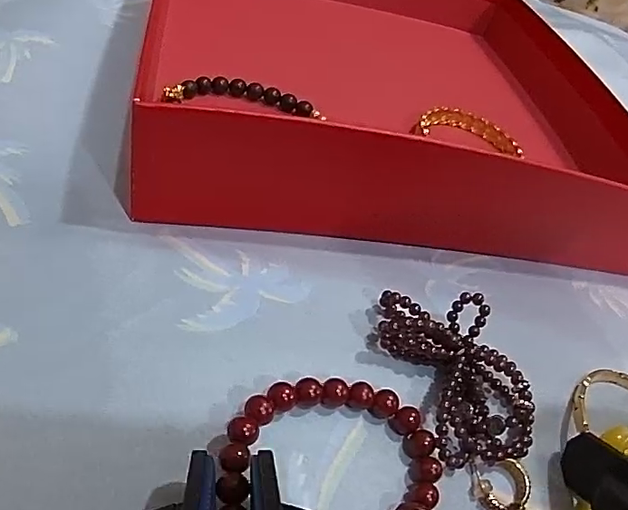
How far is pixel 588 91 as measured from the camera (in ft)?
0.94

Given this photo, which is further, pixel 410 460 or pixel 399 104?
pixel 399 104

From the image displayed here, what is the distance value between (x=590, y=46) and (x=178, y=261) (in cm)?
42.0

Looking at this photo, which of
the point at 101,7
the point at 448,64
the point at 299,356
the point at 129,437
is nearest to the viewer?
the point at 129,437

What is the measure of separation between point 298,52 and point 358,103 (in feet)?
0.17

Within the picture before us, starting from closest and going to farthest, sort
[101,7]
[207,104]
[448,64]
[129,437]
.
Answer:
[129,437] < [207,104] < [101,7] < [448,64]

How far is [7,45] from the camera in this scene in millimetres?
233

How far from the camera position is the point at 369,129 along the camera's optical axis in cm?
16.4

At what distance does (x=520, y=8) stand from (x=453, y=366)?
30.0 centimetres

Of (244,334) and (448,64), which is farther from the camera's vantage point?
(448,64)

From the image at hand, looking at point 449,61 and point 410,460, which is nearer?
point 410,460

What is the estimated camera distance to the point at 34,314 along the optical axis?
0.462 ft

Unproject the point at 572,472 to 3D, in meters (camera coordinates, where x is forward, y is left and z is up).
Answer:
(0.146, -0.080, -0.062)

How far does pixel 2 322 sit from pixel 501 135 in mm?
252

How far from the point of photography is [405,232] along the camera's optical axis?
0.20 meters

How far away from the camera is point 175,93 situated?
23.2 cm

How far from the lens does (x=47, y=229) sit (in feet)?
0.54

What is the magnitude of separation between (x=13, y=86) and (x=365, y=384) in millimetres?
192

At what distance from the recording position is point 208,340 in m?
0.15

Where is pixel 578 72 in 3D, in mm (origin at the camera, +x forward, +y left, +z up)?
(296, -161, 111)

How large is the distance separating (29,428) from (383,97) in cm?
23.2

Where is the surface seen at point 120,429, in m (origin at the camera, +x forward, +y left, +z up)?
(0.126, 0.047, -0.043)

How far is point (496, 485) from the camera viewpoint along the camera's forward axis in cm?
14.5
